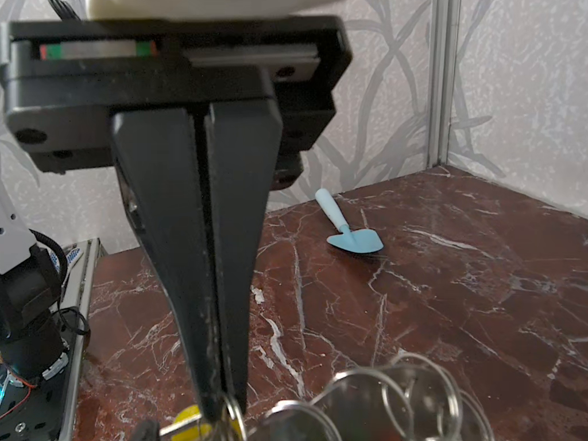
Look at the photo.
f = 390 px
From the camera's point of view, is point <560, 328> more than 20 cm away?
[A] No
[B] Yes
[B] Yes
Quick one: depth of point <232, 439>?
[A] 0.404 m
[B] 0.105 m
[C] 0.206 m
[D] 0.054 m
[B] 0.105 m
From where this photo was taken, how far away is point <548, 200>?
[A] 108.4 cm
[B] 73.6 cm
[B] 73.6 cm
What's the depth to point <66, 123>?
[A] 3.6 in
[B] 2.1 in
[A] 3.6 in
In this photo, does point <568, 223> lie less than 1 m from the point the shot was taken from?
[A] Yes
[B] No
[A] Yes
